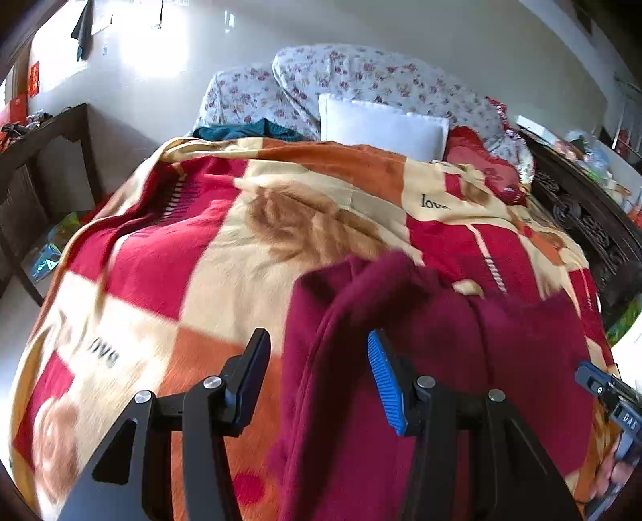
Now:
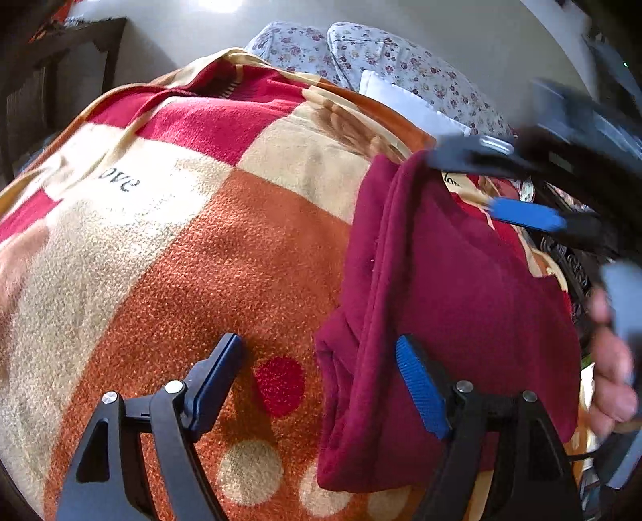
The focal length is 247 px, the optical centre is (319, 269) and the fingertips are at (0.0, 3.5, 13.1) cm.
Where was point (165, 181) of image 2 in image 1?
[135, 349]
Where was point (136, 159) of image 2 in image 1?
[110, 326]
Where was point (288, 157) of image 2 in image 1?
[218, 301]
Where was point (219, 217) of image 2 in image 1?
[178, 378]
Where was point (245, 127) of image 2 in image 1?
[179, 272]
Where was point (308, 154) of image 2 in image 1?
[235, 291]
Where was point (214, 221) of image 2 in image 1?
[176, 382]
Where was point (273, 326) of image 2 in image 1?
[234, 451]
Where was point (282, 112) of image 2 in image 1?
[214, 228]
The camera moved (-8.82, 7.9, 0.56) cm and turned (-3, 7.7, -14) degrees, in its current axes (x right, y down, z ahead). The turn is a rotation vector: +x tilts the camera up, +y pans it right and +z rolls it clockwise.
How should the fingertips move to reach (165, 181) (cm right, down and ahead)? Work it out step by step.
In image 1: (135, 349)
Lens distortion: too large to triangulate
Estimated depth ≈ 13.7 cm
Right of the camera ≈ -10.5 cm
Down from the camera ≈ -6.1 cm
From the fingertips = (right, down, depth) - fingertips = (-10.5, -6.1, 13.7) - (0.0, 3.5, 13.1) = (-10.5, -9.6, 0.6) cm
If I closed now, would that point be between the fingertips? no
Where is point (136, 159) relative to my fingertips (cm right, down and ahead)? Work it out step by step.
In image 1: (110, 326)
Lens distortion: too large to triangulate
Estimated depth ≈ 14.0 cm
Right of the camera ≈ -14.4 cm
Down from the camera ≈ -8.7 cm
From the fingertips = (right, down, depth) - fingertips = (-14.4, -8.7, 14.0) - (0.0, 3.5, 13.1) = (-14.4, -12.2, 0.9) cm
If I closed now, would that point be between the fingertips? no
